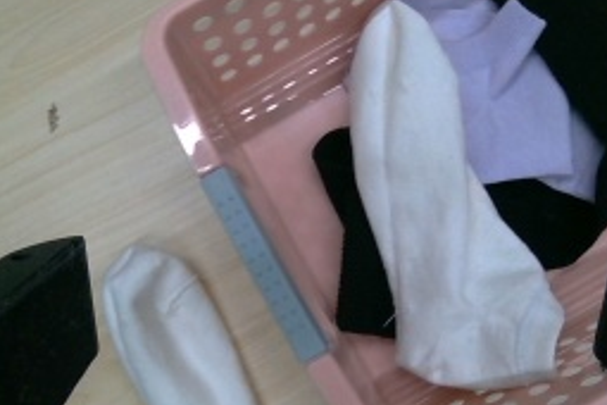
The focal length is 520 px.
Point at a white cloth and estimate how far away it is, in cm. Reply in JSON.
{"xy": [479, 308], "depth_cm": 22.5}
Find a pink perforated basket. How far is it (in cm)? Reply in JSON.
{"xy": [251, 41], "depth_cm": 24.3}
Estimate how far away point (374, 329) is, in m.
0.253
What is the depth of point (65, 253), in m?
0.084
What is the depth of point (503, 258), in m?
0.233
